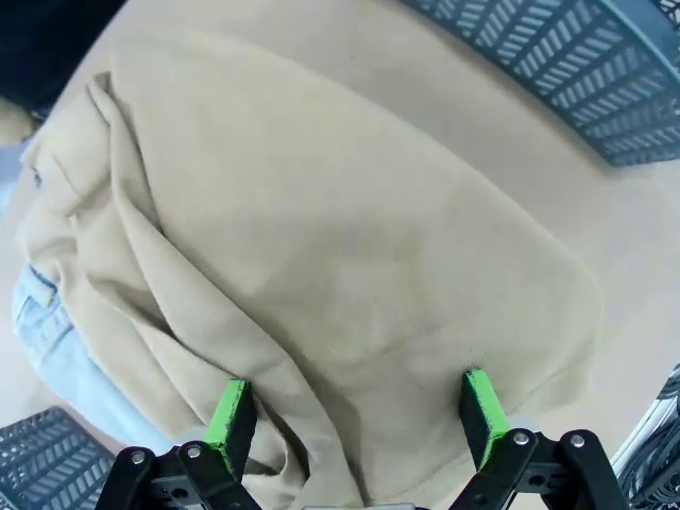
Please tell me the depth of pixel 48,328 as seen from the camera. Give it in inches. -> 6 inches
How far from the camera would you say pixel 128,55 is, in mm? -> 116 millimetres
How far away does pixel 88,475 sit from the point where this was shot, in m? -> 0.23 metres
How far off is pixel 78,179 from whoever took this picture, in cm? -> 12 centimetres
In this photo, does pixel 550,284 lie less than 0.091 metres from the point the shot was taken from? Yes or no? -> No
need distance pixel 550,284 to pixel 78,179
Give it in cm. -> 17 centimetres
